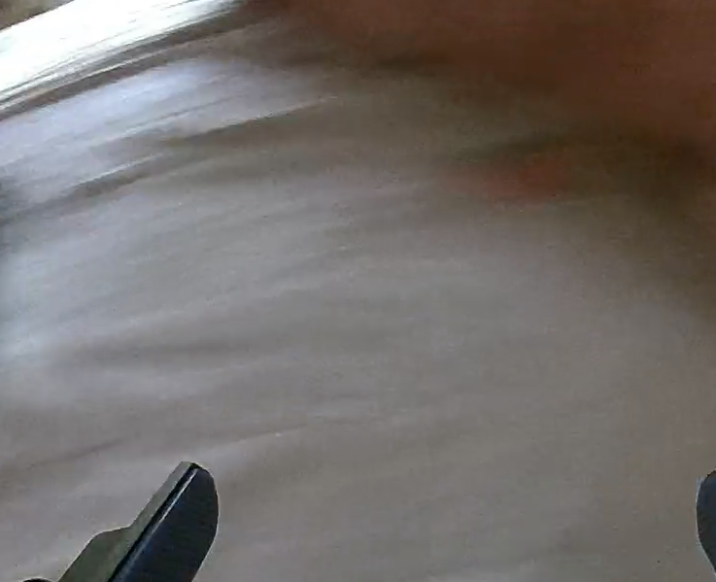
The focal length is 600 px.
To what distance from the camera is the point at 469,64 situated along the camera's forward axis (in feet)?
1.12

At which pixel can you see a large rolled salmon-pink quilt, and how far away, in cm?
(706, 9), 18.8 cm

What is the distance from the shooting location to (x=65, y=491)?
17.8cm

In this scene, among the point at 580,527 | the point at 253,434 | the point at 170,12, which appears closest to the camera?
the point at 580,527

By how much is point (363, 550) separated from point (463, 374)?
0.07 m

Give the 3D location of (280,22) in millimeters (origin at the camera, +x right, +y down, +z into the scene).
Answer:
(-80, -250, 518)

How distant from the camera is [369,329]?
0.713 ft

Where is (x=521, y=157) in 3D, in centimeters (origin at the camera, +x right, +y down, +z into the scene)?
(8.1, -6.8, 28.8)

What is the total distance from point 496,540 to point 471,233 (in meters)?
0.14

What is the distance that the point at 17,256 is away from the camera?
1.125 ft

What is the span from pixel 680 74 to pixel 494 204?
103 mm

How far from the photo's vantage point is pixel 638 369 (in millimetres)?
177

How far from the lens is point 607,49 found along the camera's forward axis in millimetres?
245

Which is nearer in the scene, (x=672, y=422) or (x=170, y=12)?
(x=672, y=422)

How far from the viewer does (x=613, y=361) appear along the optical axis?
0.600 ft

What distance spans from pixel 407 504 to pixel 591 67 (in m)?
0.22

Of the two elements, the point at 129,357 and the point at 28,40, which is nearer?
the point at 129,357

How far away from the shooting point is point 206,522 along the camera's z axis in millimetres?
110
